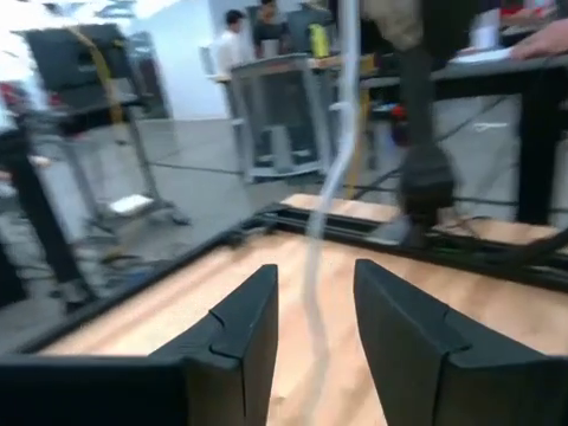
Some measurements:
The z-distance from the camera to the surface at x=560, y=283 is fifty centimetres.
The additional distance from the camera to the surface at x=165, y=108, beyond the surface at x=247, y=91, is three hundred twenty-nine centimetres.
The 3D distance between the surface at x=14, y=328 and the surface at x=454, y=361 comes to two hundred sixty-two centimetres.
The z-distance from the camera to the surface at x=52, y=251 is one hundred eighty-seven centimetres.
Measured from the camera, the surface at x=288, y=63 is two hundred seventeen centimetres away.
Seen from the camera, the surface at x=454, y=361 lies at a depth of six centimetres.
